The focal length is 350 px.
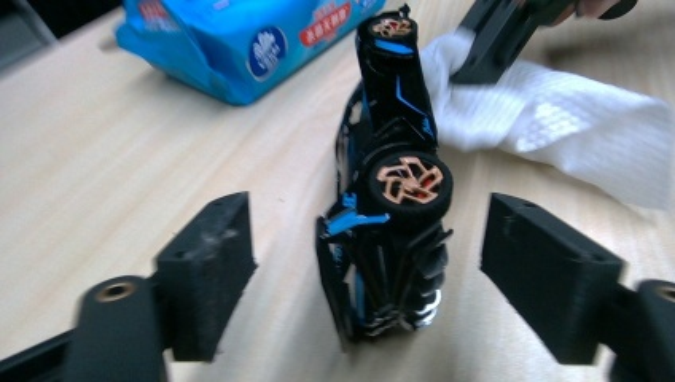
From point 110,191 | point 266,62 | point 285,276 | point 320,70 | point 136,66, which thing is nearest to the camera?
point 285,276

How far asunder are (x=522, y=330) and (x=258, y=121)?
0.606 feet

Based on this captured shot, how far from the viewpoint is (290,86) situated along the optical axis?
0.822 feet

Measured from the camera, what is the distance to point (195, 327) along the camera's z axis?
6.6 centimetres

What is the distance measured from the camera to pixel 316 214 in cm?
17.0

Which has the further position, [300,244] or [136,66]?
[136,66]

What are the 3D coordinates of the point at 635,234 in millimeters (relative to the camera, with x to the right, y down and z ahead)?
(121, 18, 139)

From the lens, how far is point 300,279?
148 millimetres

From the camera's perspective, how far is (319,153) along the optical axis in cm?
19.9

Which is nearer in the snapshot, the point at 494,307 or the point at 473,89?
the point at 494,307

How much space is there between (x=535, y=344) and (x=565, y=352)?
0.064 meters

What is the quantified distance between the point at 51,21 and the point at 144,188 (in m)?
2.299

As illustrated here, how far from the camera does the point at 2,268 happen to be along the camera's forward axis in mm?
175

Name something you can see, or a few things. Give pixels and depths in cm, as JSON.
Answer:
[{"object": "black toy car", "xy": [394, 191], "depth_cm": 7.6}]

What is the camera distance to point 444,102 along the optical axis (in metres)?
0.152

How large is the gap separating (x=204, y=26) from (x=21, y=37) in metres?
2.111

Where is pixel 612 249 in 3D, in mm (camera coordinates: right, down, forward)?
(110, 23, 137)

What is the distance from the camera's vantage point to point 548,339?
0.220ft
